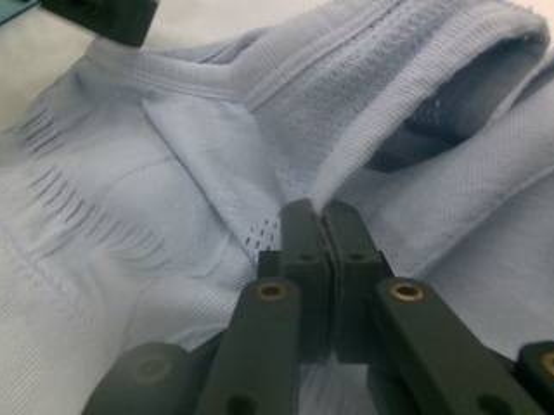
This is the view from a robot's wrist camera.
Calculate the distance from the spot at (449,261) to the spot at (447,275). Measure in cm. 0.4
Need depth of the spot at (9,187) from the camera. Measure in cm. 18.7
Depth reading at the spot at (449,261) (cm)? 11.7
Between the spot at (30,33) and the spot at (300,80), what's closest to the camera? spot at (300,80)
Figure out whether the spot at (101,246) or the spot at (431,21) is nearer the camera. spot at (431,21)
The spot at (300,80) and the spot at (9,187): distance (cm)? 16.1
How far away does the spot at (447,275) sit from the point where this was shot (cm)? 11.6
Report the point-to-point distance between the spot at (101,246) and the spot at (431,21). Measure in cm. 13.9
